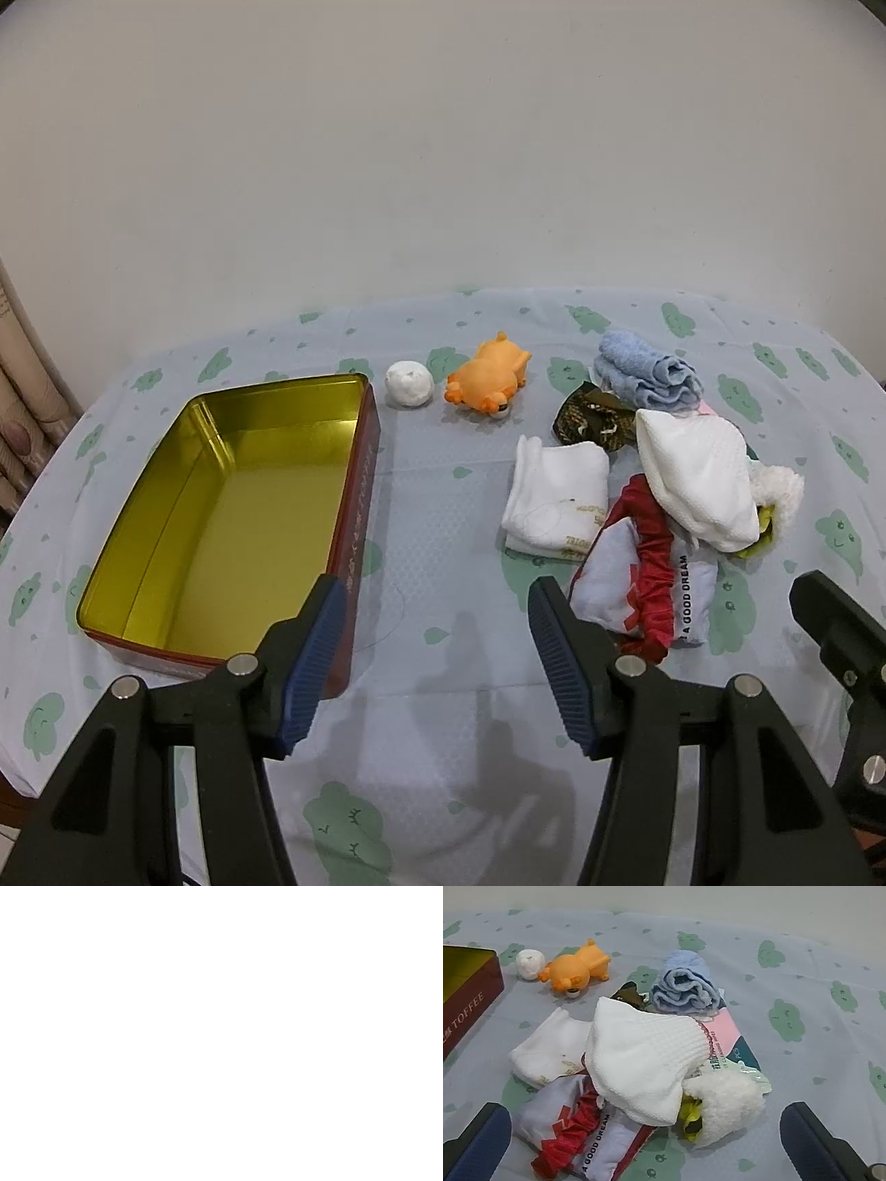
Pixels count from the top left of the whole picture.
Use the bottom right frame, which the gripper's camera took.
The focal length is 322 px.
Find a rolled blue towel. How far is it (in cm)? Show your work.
Pixel: (685, 987)
Edge pixels: (654, 981), (711, 981)
Span in pixels = 711 − 654 = 57 px
True span ≈ 5.3 cm
Distance from the camera = focal length × true span ÷ span in pixels = 322 × 5.3 ÷ 57 = 29.9 cm
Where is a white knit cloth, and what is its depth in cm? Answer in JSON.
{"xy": [643, 1070], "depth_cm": 20.4}
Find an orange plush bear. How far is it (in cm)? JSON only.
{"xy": [578, 971], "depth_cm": 35.6}
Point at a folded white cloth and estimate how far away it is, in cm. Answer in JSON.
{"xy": [549, 1049], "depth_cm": 27.6}
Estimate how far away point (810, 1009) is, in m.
0.364
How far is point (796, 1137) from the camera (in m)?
0.091
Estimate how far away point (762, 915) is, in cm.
49.9
